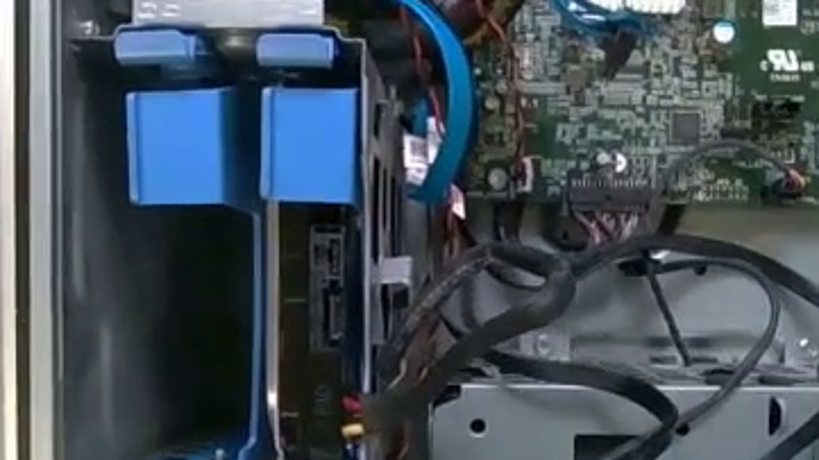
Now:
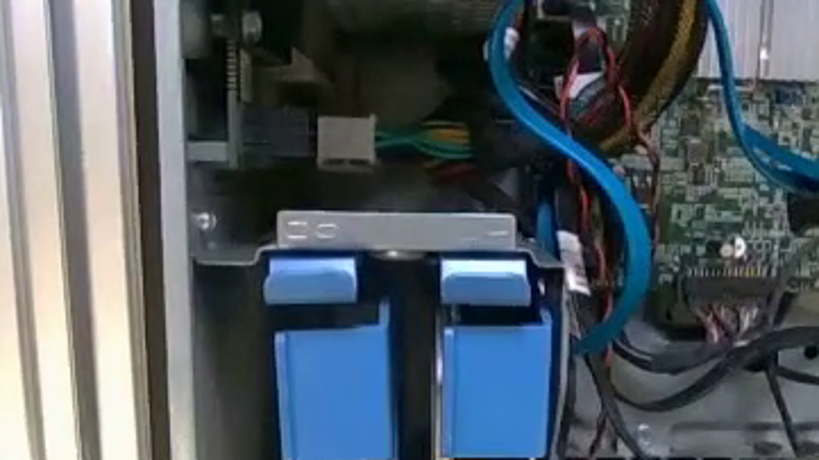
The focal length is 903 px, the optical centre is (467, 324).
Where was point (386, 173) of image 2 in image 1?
hidden
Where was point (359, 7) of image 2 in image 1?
out of view
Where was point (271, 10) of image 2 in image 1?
out of view
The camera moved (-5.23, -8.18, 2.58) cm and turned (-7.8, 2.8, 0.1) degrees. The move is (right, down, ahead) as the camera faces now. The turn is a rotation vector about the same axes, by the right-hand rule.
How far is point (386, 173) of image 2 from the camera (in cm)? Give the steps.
Same point in image 1: hidden, so can't triangulate
Estimated depth ≈ 23.5 cm
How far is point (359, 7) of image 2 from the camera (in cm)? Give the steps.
Same point in image 1: out of view, so can't triangulate
Estimated depth ≈ 23.5 cm
